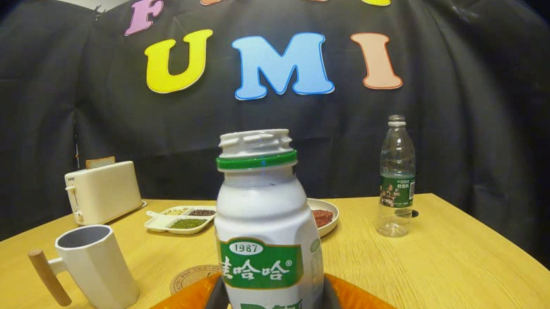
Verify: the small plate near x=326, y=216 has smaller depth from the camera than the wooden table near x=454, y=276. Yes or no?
no
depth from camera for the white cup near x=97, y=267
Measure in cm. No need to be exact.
Measured from the camera, the white cup near x=97, y=267 is 15 cm away.
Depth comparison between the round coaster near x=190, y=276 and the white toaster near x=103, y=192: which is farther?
For the round coaster near x=190, y=276 versus the white toaster near x=103, y=192, the deeper object is the white toaster.
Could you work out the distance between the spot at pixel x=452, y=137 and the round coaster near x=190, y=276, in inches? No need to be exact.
The estimated distance from the round coaster near x=190, y=276 to the spot at pixel x=452, y=137 is 35 in.
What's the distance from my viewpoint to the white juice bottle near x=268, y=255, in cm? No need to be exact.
Looking through the camera, the white juice bottle near x=268, y=255 is about 9 cm away.
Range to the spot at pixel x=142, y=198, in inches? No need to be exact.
The camera sees the spot at pixel x=142, y=198 at a depth of 36 in.
